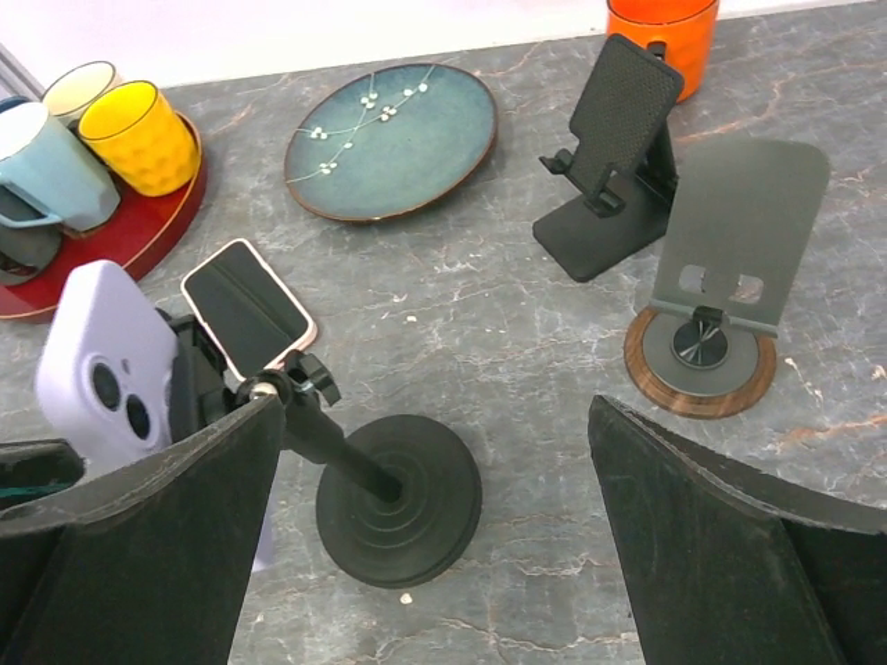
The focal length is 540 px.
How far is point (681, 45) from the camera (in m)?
0.426
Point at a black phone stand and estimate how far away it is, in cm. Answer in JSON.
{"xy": [398, 492], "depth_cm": 34.9}
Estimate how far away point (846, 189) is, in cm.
40.1
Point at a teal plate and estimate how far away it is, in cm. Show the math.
Pixel: (408, 130)
Edge pixels: (290, 188), (490, 96)
Size in the image = √((490 − 290)² + (188 − 96)²) = 220 px
Real size ≈ 20.8 cm
Distance = focal length × real size ÷ size in the image = 540 × 20.8 ÷ 220 = 51.1 cm
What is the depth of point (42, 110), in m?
0.510
